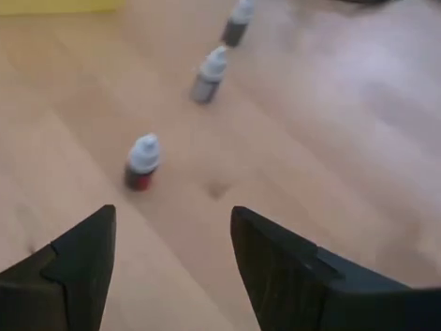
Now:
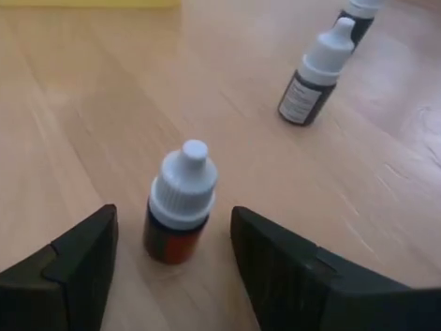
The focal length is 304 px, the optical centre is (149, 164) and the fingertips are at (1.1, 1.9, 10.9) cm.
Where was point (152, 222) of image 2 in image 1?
[131, 171]
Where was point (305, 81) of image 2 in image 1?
[204, 80]
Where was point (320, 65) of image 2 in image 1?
[211, 72]
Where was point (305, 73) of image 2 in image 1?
[204, 76]
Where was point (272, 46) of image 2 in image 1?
[187, 42]
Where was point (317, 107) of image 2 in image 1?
[213, 92]
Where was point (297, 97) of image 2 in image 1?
[200, 88]
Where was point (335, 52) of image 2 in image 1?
[219, 65]
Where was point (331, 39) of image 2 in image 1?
[216, 58]
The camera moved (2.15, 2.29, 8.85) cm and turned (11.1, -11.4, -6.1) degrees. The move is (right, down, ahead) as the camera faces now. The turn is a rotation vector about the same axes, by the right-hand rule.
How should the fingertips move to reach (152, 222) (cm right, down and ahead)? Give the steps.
Match in image 1: (131, 171)
Lens distortion: small
Without the rotation = (131, 171) rotated by (-11.1, 11.4, 6.1) degrees = (188, 233)
Shift in x = 188 − 152 = 36 px
Pixels from centre = 188 − 149 = 39 px
Depth = (focal length × move right − pixels from centre × move ahead) ÷ shift = (304 × 2.15 − 39 × 8.85) ÷ 36 = (653.6 − 345.15) ÷ 36 = 308.45 ÷ 36 = 8.6 cm
Right of the camera = (x − centre x) × depth ÷ focal length = (152 − 149) × 8.6 ÷ 304 = 0.1 cm
Down from the camera = (y − centre y) × depth ÷ focal length = (222 − 164) × 8.6 ÷ 304 = 1.6 cm
From the fingertips = (right, down, depth) − fingertips = (0.1, 1.6, 8.6) − (1.1, 1.9, 10.9) = (-1.0, -0.3, -2.3) cm
If I closed now, would that point be between the fingertips? maybe
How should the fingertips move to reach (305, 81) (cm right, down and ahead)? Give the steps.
Match in image 1: (204, 80)
Lens distortion: small
Without the rotation = (204, 80) rotated by (-11.1, 11.4, 6.1) degrees = (273, 148)
Shift in y = 148 − 81 = 67 px
Pixels from centre = 148 − 164 = -16 px
Depth = (focal length × move down − pixels from centre × move ahead) ÷ shift = (304 × 2.29 − (-16) × 8.85) ÷ 67 = (696.16 − (-141.6)) ÷ 67 = 837.76 ÷ 67 = 12.5 cm
Right of the camera = (x − centre x) × depth ÷ focal length = (305 − 149) × 12.5 ÷ 304 = 6.4 cm
Down from the camera = (y − centre y) × depth ÷ focal length = (81 − 164) × 12.5 ÷ 304 = -3.4 cm
From the fingertips = (right, down, depth) − fingertips = (6.4, -3.4, 12.5) − (1.1, 1.9, 10.9) = (5.3, -5.3, 1.6) cm
If I closed now, would that point be between the fingertips? no
